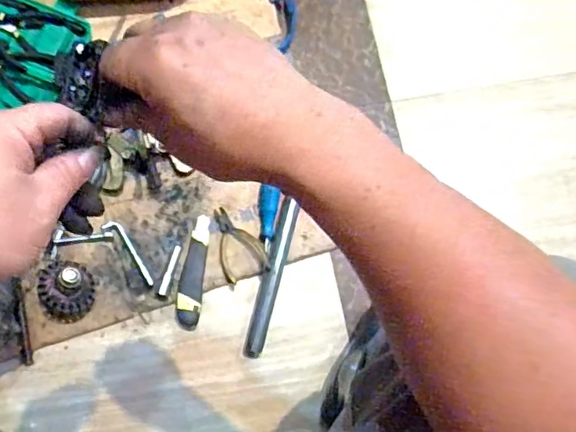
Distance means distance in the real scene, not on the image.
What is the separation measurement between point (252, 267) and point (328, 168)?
0.564 meters

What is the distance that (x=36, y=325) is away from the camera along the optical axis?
2.421 feet

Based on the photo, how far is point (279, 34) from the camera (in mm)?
927

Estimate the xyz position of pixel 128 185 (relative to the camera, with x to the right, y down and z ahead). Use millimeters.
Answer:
(-247, -48, 811)

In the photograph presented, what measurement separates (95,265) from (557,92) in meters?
0.797

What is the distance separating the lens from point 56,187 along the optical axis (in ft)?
0.872

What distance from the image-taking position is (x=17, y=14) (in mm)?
830

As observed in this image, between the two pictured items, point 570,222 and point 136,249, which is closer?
point 136,249

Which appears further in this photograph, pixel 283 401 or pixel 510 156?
pixel 510 156

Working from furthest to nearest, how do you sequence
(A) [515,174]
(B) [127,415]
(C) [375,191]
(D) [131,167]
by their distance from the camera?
(A) [515,174] > (D) [131,167] > (B) [127,415] > (C) [375,191]

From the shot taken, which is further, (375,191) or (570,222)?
(570,222)

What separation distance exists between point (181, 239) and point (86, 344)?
21.3cm

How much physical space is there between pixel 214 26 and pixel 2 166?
12.3 cm

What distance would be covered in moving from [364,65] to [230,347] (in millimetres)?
514

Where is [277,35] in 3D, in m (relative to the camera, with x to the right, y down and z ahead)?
(-0.023, -0.295, 0.927)

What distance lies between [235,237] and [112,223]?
0.189 meters

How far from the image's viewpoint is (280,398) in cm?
78.6

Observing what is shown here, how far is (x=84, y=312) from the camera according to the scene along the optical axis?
750 mm

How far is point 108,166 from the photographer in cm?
79.2

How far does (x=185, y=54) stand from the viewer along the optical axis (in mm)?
257

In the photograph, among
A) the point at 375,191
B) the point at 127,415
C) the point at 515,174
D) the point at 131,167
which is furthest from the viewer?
the point at 515,174

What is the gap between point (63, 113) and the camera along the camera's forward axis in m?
0.276

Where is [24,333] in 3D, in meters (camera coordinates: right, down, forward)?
(-0.389, 0.172, 0.734)
